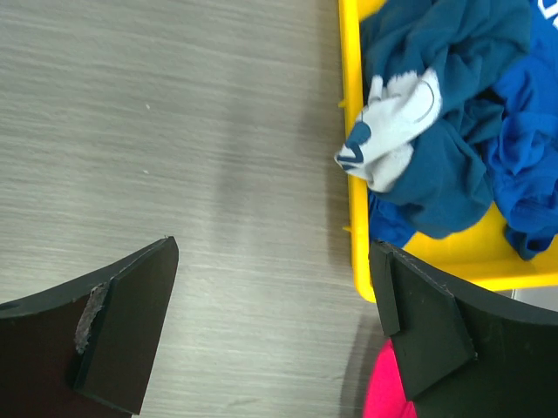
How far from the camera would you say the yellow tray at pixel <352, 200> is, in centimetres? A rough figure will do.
30
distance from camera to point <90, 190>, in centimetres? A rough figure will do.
33
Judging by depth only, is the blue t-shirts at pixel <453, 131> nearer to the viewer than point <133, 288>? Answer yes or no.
no
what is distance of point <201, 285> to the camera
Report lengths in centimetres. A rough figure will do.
35
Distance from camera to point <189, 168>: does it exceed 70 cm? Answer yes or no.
no
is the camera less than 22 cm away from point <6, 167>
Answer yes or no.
no
